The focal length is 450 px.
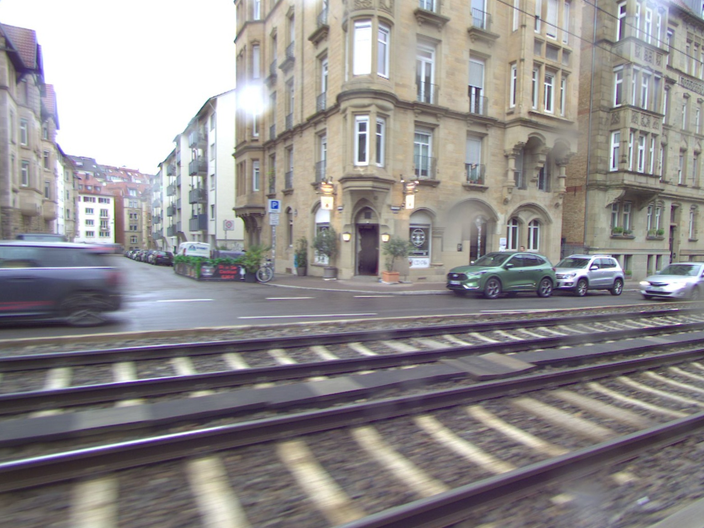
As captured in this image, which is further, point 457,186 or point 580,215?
point 580,215

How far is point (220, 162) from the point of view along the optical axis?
41.2 metres

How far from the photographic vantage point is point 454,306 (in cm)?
1128

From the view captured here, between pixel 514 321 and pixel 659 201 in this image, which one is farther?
pixel 659 201

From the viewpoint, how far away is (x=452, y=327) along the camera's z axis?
27.8ft

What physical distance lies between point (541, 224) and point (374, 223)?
375 inches

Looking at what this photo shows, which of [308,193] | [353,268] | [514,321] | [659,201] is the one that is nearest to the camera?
[514,321]

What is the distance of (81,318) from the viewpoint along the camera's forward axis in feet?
26.8

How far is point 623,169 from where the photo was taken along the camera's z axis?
2475 cm

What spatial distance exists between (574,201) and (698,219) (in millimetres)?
13120

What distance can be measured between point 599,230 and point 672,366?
73.0ft

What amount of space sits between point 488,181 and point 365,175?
7009 mm

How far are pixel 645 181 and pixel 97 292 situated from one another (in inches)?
1136

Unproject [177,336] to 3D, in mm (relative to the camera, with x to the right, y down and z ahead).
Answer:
(-2572, 1022, 6727)

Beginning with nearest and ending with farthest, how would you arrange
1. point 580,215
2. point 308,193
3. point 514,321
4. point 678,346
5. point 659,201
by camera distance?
point 678,346
point 514,321
point 308,193
point 580,215
point 659,201

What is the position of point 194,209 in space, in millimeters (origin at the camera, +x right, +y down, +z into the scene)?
(-17899, -5954, 51707)

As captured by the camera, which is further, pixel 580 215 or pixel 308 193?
pixel 580 215

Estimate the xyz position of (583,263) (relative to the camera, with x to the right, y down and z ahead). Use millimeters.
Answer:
(9504, -17, 17889)

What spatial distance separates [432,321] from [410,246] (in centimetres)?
950

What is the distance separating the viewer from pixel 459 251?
69.3 feet

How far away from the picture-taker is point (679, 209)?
3005 cm

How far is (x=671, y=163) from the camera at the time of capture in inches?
1153

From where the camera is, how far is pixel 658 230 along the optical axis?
2875cm
